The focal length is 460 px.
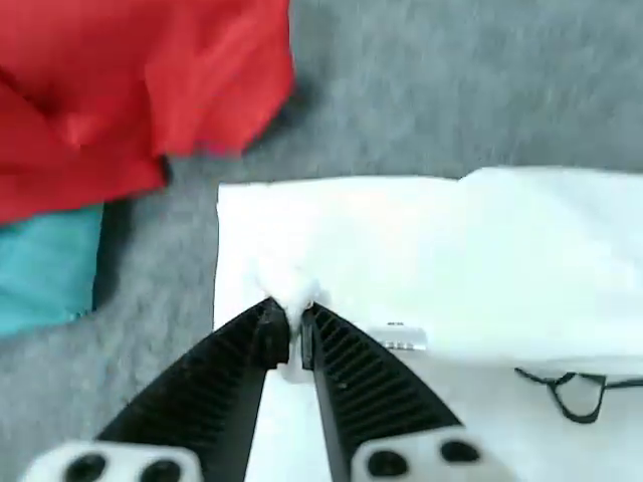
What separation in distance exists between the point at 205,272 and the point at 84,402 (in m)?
0.070

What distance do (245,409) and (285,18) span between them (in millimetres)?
123

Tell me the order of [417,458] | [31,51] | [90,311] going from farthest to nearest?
[90,311]
[31,51]
[417,458]

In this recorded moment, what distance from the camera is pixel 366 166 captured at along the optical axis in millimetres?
194

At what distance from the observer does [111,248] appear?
0.189 m

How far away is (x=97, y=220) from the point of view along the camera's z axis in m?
0.175

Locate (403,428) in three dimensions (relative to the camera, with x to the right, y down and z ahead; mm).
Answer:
(17, 34, 81)

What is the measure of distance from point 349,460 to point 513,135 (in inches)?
6.49

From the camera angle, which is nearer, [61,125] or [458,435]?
[458,435]

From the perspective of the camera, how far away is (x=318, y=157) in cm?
19.4

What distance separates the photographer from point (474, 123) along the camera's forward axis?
0.643ft

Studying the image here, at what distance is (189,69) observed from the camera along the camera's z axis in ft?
0.511

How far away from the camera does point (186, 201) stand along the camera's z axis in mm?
191

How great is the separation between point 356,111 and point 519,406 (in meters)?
0.138

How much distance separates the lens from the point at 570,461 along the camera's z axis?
0.601 feet

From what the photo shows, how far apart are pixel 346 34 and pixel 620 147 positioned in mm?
127

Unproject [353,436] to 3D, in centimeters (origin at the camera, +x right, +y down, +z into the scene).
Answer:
(0.8, 3.5, 8.1)

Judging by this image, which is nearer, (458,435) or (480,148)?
(458,435)

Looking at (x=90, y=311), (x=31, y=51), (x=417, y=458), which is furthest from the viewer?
(x=90, y=311)

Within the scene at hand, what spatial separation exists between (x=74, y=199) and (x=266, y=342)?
97 millimetres

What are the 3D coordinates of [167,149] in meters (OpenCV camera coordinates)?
(-0.055, -0.033, 0.177)

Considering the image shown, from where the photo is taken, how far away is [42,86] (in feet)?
0.456

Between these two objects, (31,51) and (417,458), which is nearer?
(417,458)
